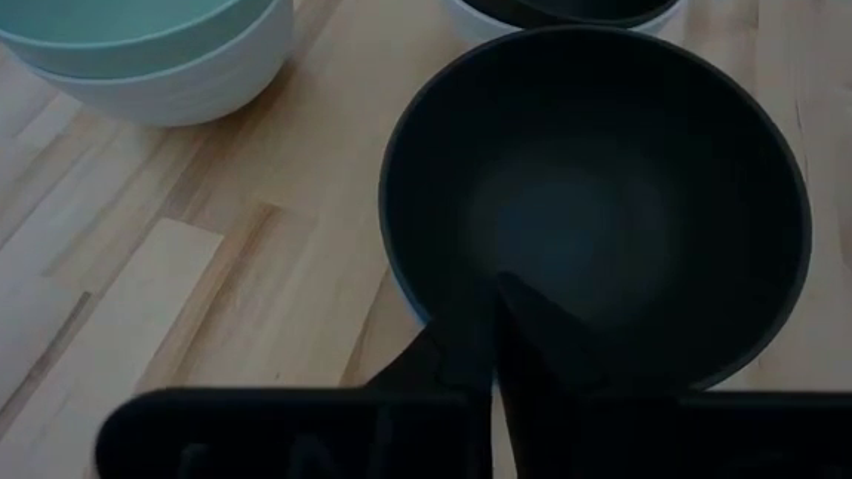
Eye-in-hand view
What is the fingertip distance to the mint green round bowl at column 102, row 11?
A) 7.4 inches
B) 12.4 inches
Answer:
B
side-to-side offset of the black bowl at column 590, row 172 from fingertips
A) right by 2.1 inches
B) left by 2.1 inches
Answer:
A
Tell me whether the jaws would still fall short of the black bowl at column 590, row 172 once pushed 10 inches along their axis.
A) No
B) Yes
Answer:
A
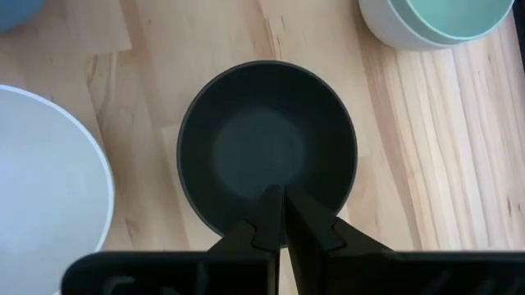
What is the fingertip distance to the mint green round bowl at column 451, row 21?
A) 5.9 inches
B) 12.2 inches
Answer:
B
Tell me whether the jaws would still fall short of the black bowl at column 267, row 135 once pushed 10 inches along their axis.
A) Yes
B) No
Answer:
B
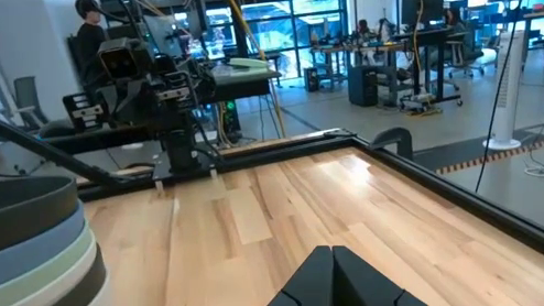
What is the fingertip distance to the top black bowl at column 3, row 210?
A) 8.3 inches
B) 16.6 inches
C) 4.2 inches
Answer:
A
